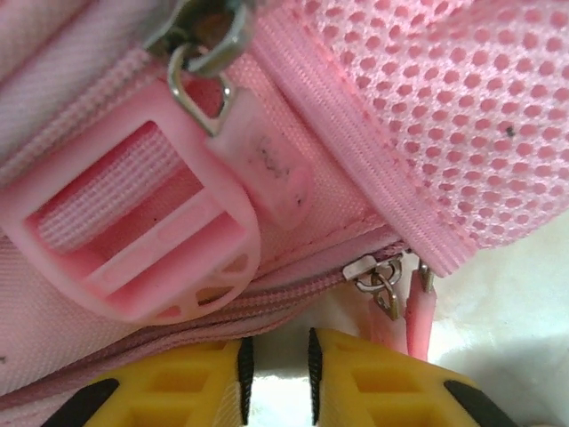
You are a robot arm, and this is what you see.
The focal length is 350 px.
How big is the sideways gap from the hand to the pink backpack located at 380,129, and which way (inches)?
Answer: right 0.6
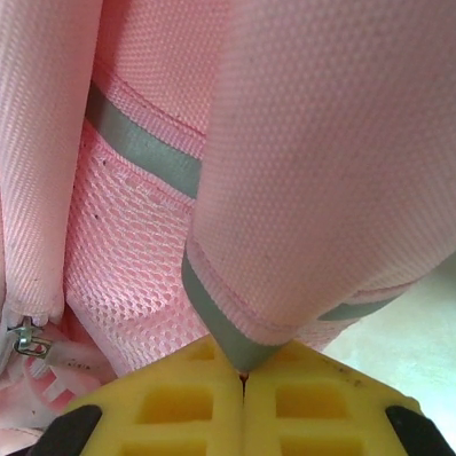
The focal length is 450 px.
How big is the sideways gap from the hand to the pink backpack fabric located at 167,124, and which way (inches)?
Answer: left 0.6
